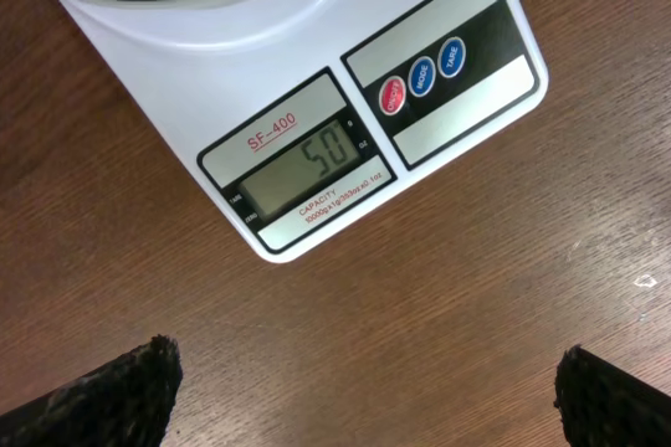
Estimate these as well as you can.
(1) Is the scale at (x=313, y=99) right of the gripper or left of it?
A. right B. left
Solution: B
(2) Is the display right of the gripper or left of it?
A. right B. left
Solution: B
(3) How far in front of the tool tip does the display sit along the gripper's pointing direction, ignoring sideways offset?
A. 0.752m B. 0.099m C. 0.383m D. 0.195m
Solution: B
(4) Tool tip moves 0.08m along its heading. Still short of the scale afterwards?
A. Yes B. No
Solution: A
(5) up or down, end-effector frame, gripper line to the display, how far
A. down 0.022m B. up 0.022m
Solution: B
